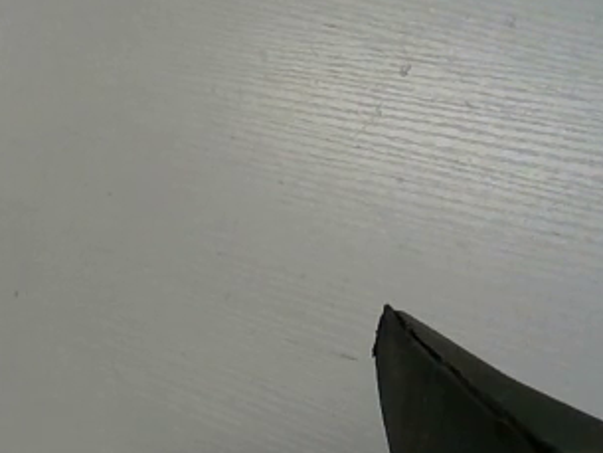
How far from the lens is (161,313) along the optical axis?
0.37m

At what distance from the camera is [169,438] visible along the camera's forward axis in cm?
36.0

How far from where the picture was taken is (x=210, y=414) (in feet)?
1.17

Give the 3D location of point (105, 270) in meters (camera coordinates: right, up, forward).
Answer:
(-0.097, -0.021, 0.374)

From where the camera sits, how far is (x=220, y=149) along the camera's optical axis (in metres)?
0.37

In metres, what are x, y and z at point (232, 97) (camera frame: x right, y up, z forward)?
(-0.033, 0.061, 0.366)

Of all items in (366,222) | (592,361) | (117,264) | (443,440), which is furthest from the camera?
(117,264)

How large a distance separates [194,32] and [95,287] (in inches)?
5.26

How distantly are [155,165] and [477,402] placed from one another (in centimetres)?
29.1

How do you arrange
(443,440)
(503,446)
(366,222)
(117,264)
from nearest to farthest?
(503,446), (443,440), (366,222), (117,264)

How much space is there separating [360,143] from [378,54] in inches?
1.59

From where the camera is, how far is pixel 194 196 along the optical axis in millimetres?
366

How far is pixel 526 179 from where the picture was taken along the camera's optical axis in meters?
0.34

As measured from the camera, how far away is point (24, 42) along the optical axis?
393 millimetres

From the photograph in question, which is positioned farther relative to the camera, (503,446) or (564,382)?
(564,382)

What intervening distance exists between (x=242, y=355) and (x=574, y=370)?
139 mm

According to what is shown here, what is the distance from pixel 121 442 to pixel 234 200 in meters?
0.13

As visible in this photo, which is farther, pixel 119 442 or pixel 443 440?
pixel 119 442

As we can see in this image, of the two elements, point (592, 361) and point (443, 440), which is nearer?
point (443, 440)

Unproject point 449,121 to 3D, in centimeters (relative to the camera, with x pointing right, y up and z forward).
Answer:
(6.2, 4.5, 34.4)

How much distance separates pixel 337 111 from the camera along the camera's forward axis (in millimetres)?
355

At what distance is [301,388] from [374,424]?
0.04 meters

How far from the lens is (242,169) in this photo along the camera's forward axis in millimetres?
362
